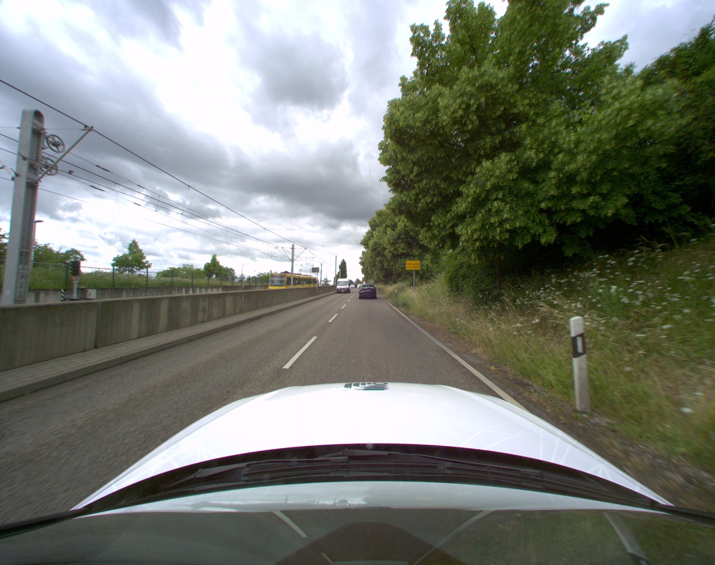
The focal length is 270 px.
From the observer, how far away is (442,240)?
9180 millimetres

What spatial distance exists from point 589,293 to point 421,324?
16.5 ft

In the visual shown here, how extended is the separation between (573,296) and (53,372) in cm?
1072

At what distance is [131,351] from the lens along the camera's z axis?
18.8ft

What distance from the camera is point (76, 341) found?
17.8ft

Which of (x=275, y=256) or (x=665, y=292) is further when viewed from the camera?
(x=275, y=256)

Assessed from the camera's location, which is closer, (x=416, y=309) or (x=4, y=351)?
(x=4, y=351)

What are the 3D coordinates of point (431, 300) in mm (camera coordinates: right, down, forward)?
(4043, 1150, 15675)

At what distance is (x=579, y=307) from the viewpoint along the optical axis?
563cm

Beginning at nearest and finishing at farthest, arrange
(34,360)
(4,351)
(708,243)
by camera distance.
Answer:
(4,351) → (34,360) → (708,243)

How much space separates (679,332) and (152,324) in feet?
37.0

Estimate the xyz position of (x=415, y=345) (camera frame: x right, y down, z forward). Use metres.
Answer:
(1.29, 1.56, 6.53)

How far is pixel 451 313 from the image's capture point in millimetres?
9555

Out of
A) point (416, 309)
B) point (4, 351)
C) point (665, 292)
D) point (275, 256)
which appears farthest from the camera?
point (275, 256)

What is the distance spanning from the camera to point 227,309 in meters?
11.5

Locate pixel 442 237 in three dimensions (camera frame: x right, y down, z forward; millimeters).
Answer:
(2764, -1465, 9199)

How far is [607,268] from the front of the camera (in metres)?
6.83

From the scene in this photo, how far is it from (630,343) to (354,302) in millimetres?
17739

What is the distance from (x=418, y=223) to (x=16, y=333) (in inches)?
415

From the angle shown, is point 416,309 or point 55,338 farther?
point 416,309

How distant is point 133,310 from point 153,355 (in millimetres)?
1735

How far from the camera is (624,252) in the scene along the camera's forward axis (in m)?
8.02

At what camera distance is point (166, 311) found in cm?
790
